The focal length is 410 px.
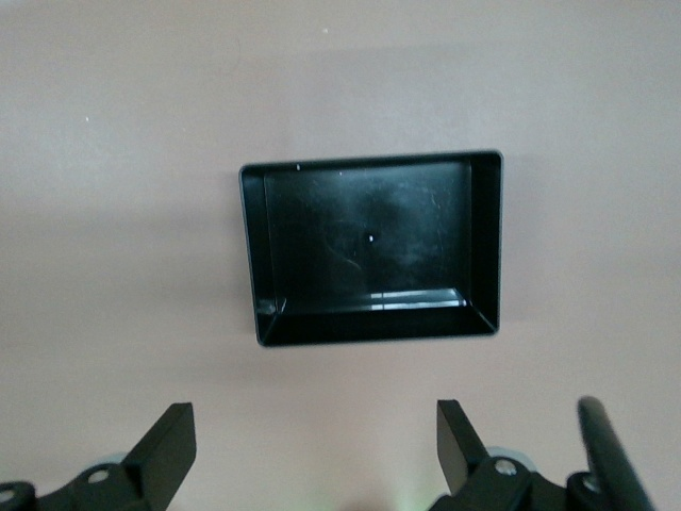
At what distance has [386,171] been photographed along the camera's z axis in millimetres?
592

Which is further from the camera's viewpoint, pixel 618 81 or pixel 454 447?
pixel 618 81

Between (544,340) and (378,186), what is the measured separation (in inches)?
13.96

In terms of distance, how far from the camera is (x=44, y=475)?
28.54 inches

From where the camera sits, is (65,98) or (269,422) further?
(269,422)

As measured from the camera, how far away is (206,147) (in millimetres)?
593

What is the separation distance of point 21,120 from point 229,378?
1.613ft

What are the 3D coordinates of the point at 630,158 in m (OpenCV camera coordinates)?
(0.407, -0.140, 0.577)

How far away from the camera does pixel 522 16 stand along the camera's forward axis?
542 millimetres

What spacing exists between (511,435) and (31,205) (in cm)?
84.2

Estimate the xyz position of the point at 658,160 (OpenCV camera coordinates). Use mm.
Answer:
(445, -137, 576)

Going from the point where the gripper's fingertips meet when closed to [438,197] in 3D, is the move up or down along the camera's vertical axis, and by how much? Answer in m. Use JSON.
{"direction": "up", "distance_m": 0.146}

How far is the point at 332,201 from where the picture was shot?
0.604 meters

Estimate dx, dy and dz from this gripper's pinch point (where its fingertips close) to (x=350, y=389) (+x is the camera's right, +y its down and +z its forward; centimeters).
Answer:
(2.3, 15.6, 50.8)

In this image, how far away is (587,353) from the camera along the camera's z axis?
2.113 feet

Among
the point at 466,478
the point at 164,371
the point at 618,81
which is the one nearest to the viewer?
the point at 466,478

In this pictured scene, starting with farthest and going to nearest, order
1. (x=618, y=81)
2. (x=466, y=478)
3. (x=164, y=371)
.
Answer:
(x=164, y=371)
(x=618, y=81)
(x=466, y=478)

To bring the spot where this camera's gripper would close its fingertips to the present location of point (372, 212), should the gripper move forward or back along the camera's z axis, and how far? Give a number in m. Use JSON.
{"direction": "forward", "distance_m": 0.442}

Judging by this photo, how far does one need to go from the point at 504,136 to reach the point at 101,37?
578 mm

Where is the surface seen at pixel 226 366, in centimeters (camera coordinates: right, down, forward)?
(-19.1, 17.8, 66.9)

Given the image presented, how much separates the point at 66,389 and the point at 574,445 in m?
0.855

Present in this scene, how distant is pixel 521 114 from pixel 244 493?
2.503ft

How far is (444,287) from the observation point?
2.065ft

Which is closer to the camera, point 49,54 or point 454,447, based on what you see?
point 454,447

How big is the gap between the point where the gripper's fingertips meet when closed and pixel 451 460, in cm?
5.7

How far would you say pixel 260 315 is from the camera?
1.837 ft

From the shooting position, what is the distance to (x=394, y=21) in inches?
21.60
